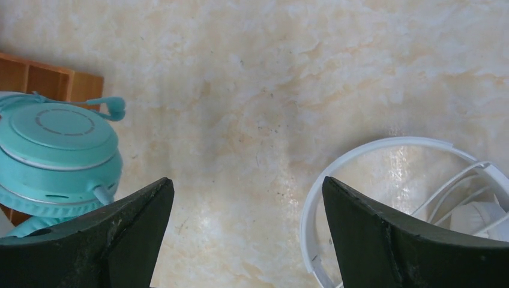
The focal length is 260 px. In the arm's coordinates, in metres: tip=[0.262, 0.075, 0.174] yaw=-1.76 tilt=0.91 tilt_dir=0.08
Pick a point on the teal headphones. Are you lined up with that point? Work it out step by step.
Teal headphones: at (60, 159)
Spot straight below the gripper: (295, 163)
Error right in the image: about -0.114 m
Error up in the image: about 0.012 m
Image right, in the arm's axes = (cos(yaw), sin(yaw)) = (cos(-1.76), sin(-1.76)) = (-0.188, -0.982)
Image up, in the arm's axes = (-sin(yaw), cos(yaw)) = (0.982, -0.188)
Move = error right * image right + error up * image up = -0.114 * (-0.188, -0.982) + 0.012 * (0.982, -0.188) = (0.033, 0.110) m
Target = tip + move = (0.262, 0.075) + (0.033, 0.110) = (0.295, 0.185) m
Length of the move = sqrt(0.033^2 + 0.110^2) = 0.115 m
Lined up (within 0.02 m)? 0.115 >= 0.02, so no
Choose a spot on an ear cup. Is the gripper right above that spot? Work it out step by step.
Ear cup: at (474, 215)
Spot straight below the gripper: (295, 163)
Error right in the image: about 0.153 m
Error up in the image: about -0.035 m
Image right, in the arm's axes = (cos(yaw), sin(yaw)) = (cos(-1.76), sin(-1.76)) = (-0.188, -0.982)
Image up, in the arm's axes = (-sin(yaw), cos(yaw)) = (0.982, -0.188)
Move = error right * image right + error up * image up = 0.153 * (-0.188, -0.982) + (-0.035) * (0.982, -0.188) = (-0.063, -0.144) m
Target = tip + move = (0.262, 0.075) + (-0.063, -0.144) = (0.199, -0.069) m
Length of the move = sqrt((-0.063)^2 + (-0.144)^2) = 0.157 m
Lined up (within 0.02 m)? 0.157 >= 0.02, so no
